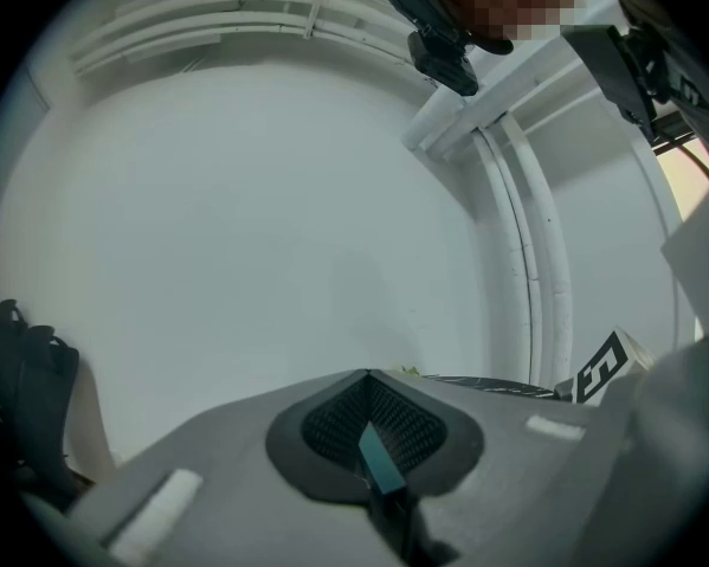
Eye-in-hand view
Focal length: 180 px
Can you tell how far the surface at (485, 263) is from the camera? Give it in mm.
In camera coordinates, the surface at (485, 263) has a depth of 953 mm.
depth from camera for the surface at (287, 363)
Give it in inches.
The distance from the camera to the surface at (287, 363) is 22 in.
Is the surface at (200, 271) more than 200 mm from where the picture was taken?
yes
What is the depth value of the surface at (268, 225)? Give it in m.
The surface at (268, 225) appears at a camera distance of 0.59 m.
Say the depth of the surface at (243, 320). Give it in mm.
Along the camera's viewing axis, the surface at (243, 320) is 526 mm out.
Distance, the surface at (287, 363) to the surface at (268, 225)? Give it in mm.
The surface at (268, 225) lies at a distance from the surface at (287, 363) of about 480 mm.
